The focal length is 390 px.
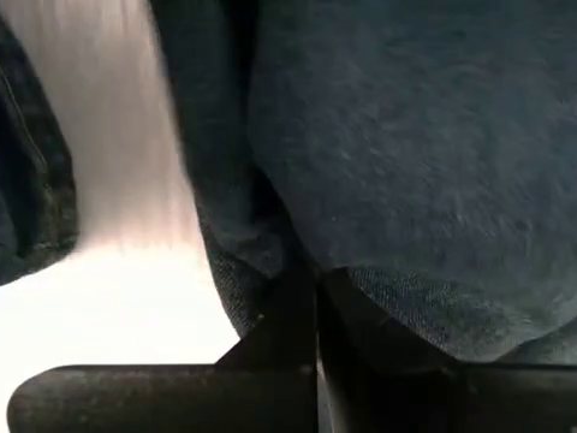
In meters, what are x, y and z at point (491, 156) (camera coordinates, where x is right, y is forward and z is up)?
(0.067, 0.130, 0.020)

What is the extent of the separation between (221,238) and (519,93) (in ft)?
0.360

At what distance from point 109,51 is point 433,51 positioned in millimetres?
111

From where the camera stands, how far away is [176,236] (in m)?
0.141

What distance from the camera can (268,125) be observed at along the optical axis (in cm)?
11.9

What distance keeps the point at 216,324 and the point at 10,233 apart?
76 millimetres

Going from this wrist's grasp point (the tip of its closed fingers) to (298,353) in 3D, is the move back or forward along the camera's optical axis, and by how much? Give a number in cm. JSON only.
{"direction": "back", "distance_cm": 4.9}

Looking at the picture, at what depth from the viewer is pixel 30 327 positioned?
0.136m

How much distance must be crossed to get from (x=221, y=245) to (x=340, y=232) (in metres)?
0.038

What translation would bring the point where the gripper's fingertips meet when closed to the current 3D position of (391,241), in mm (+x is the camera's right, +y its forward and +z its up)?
(25, 16, 11)

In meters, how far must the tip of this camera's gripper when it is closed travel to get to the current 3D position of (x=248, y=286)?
0.026

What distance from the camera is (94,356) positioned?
139mm

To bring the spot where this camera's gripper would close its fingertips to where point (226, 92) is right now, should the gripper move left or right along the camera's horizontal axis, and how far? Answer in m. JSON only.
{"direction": "left", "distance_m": 0.027}

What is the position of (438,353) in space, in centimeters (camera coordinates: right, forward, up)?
(2.4, 6.2, -2.2)

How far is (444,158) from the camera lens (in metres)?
0.127

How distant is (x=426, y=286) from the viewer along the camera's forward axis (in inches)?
5.02

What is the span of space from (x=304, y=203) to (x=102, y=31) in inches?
3.78

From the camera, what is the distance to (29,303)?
0.136m

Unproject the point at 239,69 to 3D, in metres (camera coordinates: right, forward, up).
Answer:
(-0.015, 0.119, 0.045)

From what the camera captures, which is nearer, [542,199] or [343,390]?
[343,390]

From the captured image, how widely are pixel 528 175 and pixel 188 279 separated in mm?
124

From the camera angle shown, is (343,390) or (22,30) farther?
(22,30)

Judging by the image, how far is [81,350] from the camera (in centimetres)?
13.9

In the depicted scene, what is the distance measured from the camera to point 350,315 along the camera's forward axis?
0.243 ft
